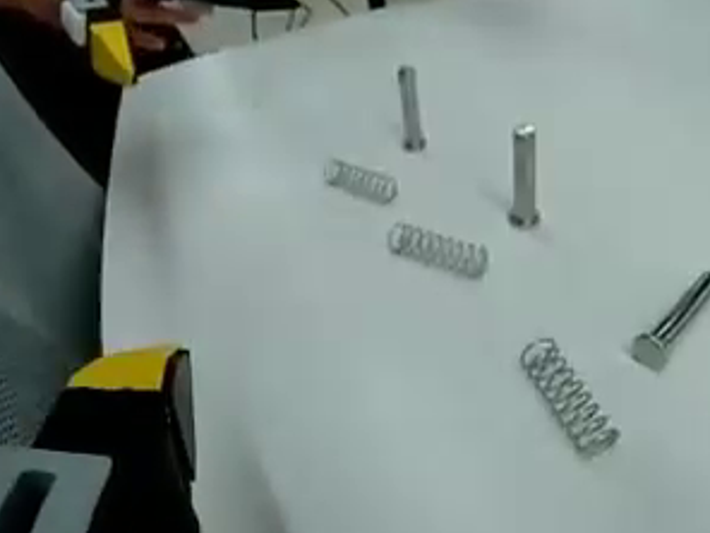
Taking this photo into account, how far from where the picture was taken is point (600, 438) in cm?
16.6

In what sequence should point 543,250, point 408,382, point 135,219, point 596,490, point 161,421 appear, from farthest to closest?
point 135,219 > point 543,250 > point 408,382 > point 596,490 > point 161,421

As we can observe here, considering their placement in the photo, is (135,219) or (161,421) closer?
(161,421)

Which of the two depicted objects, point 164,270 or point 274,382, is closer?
point 274,382

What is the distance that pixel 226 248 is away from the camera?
29.8cm

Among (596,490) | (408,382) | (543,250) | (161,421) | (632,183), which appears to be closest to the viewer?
(161,421)

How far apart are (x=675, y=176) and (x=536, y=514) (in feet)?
0.748

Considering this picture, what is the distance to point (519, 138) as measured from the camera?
0.754 ft

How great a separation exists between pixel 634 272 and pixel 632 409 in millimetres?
79

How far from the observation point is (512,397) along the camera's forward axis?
0.191m

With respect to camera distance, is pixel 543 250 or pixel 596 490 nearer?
pixel 596 490

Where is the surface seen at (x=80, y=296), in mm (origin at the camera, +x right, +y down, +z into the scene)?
(-178, 29, 296)

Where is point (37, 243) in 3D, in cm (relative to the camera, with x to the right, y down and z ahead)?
(-20.3, 0.0, 27.9)

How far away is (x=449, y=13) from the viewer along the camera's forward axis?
603 millimetres

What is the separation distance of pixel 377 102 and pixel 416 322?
9.81 inches

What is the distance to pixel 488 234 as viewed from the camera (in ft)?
0.874

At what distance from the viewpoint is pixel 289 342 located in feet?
0.772

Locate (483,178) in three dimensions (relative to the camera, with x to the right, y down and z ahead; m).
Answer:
(0.080, -0.054, 0.306)

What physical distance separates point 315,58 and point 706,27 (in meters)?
0.478

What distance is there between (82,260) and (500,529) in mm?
298

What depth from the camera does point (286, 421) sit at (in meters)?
0.203

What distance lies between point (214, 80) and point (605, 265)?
469 mm

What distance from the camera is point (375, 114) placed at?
0.402 m
